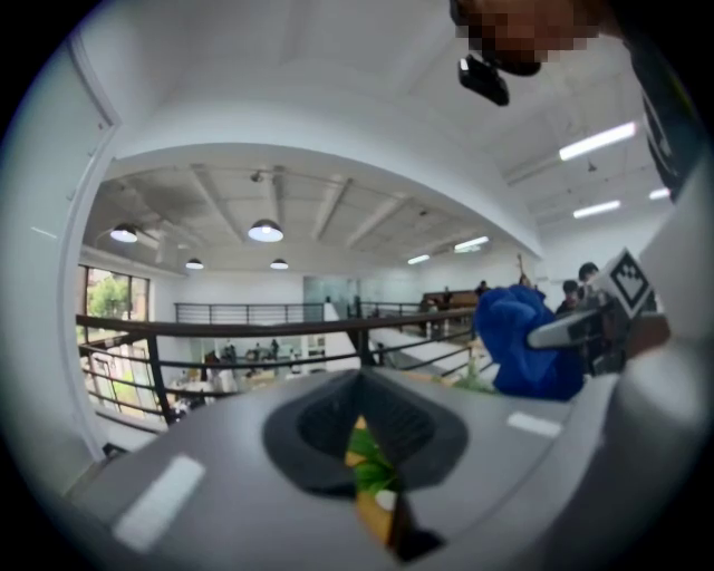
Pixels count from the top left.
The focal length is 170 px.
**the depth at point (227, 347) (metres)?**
It's roughly 5.655 m from the lens.

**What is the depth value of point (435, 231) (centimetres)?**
About 535.0 cm from the camera.

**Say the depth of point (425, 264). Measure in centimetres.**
Roughly 733.0 cm from the viewpoint.

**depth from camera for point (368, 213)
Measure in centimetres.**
Looks like 473.7 cm.

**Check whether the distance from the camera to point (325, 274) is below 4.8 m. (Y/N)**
N

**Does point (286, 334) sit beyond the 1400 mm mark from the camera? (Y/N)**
N

